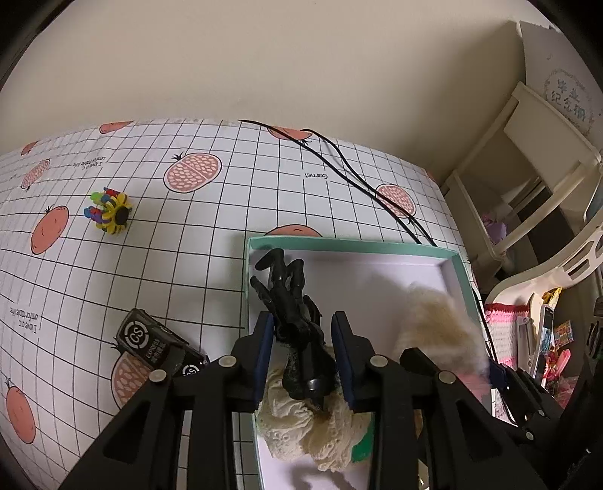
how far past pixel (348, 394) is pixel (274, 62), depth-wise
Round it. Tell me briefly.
Behind pixel (348, 394), at a greater camera distance, sits pixel (274, 62), by 17 cm.
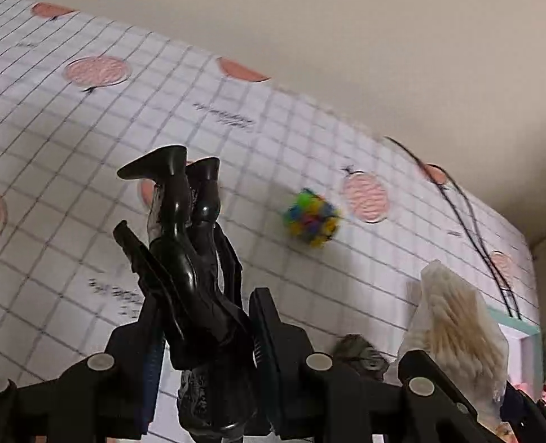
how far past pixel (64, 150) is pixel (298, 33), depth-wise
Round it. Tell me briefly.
Behind pixel (64, 150), at a greater camera distance, sits pixel (298, 33), by 15 cm.
